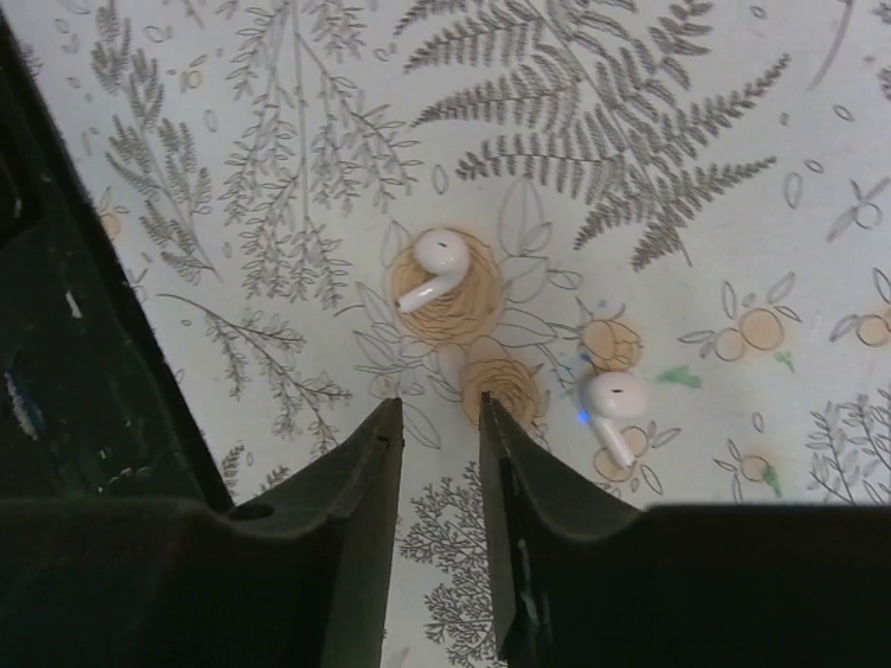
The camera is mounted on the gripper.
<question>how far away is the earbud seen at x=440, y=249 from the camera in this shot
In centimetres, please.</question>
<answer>17.4 centimeters.</answer>
